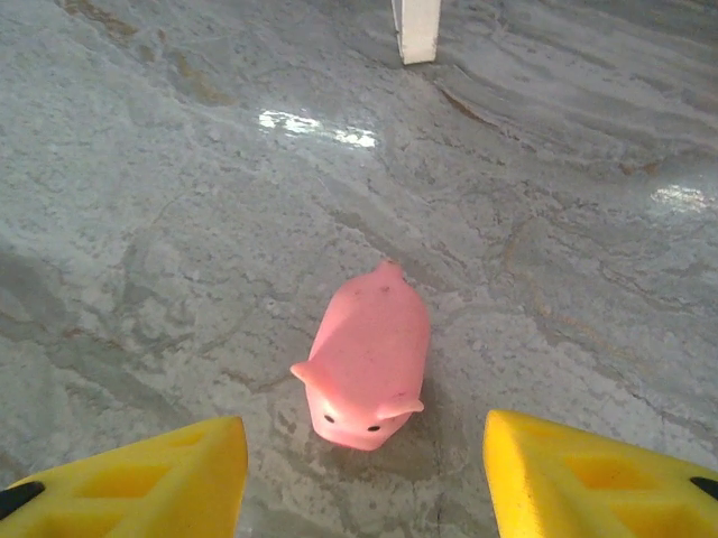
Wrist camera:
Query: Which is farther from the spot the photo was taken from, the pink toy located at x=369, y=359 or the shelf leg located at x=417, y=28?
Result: shelf leg
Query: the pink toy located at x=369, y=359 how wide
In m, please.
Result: 0.040
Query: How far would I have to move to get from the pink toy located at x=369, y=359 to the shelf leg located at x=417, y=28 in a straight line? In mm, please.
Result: 105
